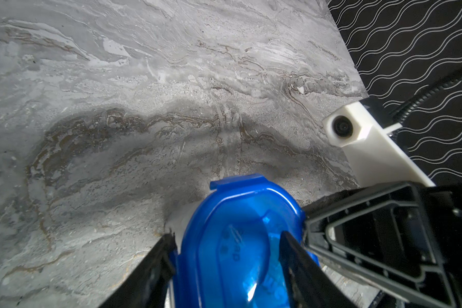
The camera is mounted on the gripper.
the blue lid depth - 96 mm.
gripper-frame up/down to the blue lid - Down 12 mm.
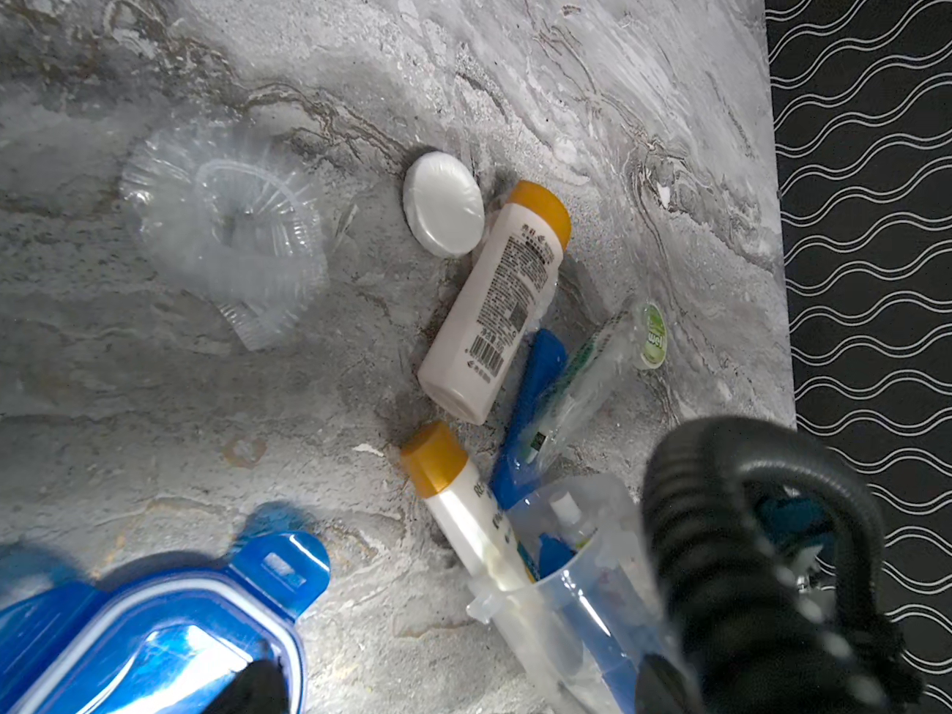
the lid located at (443, 202) depth - 234 mm.
gripper-frame up/down to the lid located at (443, 202) - Up 65 mm.
